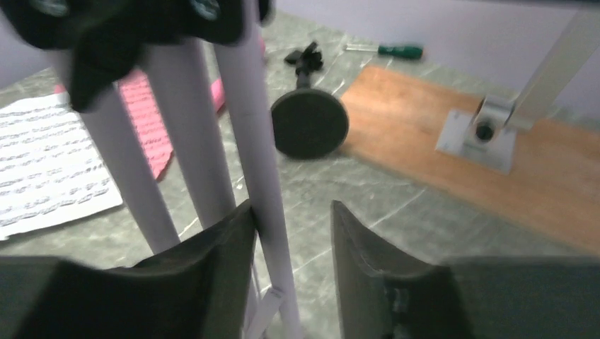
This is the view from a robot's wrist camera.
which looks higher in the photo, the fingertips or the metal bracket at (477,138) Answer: The metal bracket at (477,138).
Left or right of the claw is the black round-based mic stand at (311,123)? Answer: right
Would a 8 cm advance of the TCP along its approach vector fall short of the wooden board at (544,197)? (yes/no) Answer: Yes.
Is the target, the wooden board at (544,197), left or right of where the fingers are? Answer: right
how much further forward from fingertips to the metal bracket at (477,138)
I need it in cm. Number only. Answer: 21.5
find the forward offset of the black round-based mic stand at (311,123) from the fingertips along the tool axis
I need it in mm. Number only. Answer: 221
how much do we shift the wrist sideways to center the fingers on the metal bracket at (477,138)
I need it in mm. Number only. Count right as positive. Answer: 237
